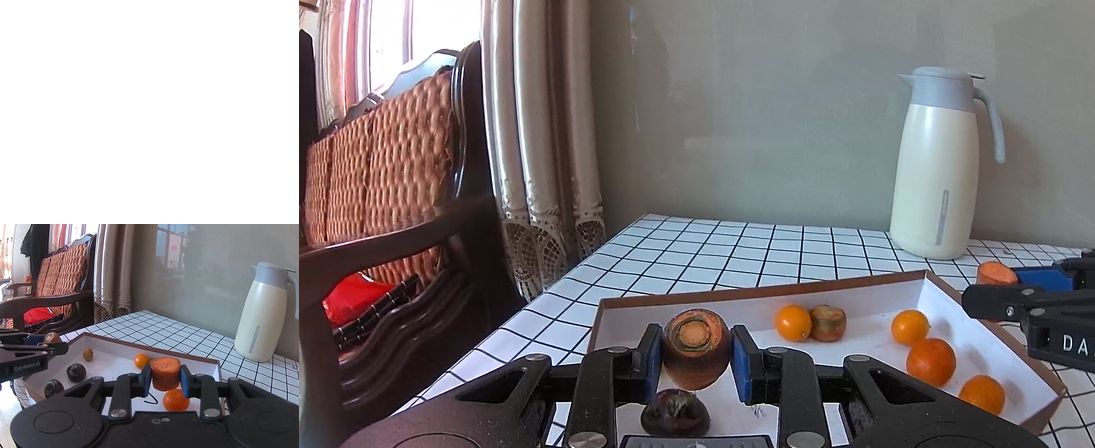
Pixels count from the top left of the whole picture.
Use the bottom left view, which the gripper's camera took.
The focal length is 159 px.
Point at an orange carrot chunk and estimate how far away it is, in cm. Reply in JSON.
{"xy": [165, 373], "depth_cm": 12.7}
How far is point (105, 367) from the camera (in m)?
0.325
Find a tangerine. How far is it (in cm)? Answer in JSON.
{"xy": [176, 399], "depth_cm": 22.8}
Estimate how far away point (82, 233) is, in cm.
115.1
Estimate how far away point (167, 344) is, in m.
0.458
